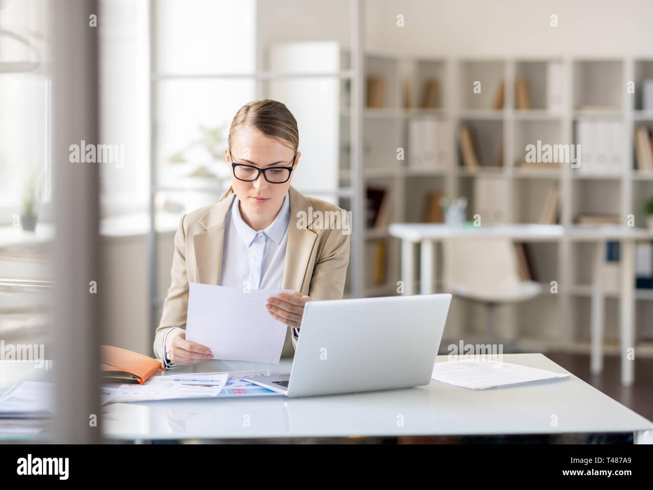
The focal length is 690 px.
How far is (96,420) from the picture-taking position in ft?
1.29

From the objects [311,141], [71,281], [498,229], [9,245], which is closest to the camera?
[71,281]

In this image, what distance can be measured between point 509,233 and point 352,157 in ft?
4.97

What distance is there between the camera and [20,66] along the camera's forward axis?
2.64 meters

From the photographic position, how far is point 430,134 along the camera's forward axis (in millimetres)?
4936

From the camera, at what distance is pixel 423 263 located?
4.14m

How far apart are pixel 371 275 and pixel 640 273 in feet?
5.97

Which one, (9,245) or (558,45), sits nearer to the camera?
(9,245)

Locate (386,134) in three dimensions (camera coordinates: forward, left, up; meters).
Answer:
(4.87, -0.43, 0.78)

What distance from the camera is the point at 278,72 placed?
11.3ft

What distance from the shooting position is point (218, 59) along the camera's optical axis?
3.41 m

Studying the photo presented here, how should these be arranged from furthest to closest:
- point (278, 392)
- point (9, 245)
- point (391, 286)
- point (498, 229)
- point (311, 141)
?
point (391, 286), point (498, 229), point (311, 141), point (9, 245), point (278, 392)

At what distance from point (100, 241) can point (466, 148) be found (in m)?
4.76

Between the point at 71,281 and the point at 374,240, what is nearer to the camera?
the point at 71,281

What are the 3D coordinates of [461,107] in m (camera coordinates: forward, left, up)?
(5.02, -0.98, 0.99)

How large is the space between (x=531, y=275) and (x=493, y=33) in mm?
1763

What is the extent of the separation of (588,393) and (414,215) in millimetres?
3847

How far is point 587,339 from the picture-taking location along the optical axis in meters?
5.01

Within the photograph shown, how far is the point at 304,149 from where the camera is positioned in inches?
131

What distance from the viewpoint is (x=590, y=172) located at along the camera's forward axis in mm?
4725

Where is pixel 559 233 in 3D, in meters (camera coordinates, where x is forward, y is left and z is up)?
(4.09, -1.37, 0.07)

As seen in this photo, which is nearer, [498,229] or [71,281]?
[71,281]

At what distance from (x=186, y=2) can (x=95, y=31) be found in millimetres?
3325
